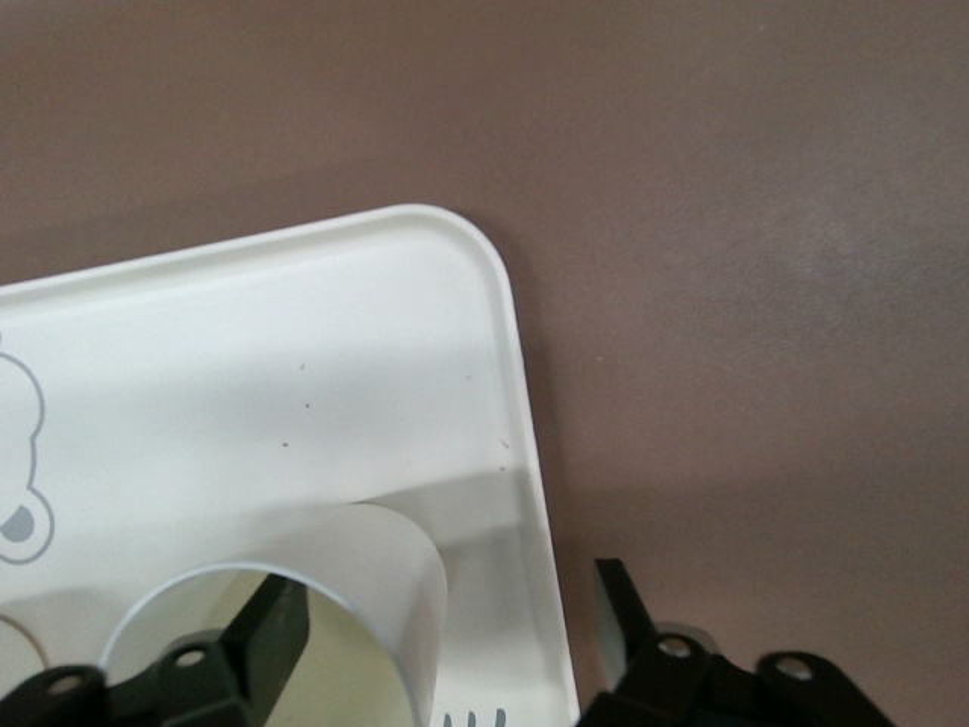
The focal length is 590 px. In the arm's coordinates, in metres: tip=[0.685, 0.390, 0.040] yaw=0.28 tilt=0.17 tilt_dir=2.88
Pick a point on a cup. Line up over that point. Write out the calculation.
Cup: pixel (356, 570)
Spot straight below the gripper: (472, 533)
Gap right in the picture: about -0.022 m
Gap up in the picture: about 0.007 m (measured parallel to the ground, though from here the point appears below the landing spot)
Picture right, in the arm's axes = (cos(yaw), sin(yaw)) = (cos(0.28), sin(0.28)) = (0.961, 0.276)
Picture up, in the arm's axes = (-sin(yaw), cos(yaw)) = (-0.276, 0.961)
Move = gap right * picture right + gap up * picture up = -0.022 * (0.961, 0.276) + 0.007 * (-0.276, 0.961) = (-0.023, 0.001) m
Goal = tip + move = (0.685, 0.390) + (-0.023, 0.001) = (0.662, 0.391) m
Length of the move = sqrt((-0.023)^2 + 0.001^2) = 0.023 m
Lined up already (within 0.02 m)? 0.023 >= 0.02, so no
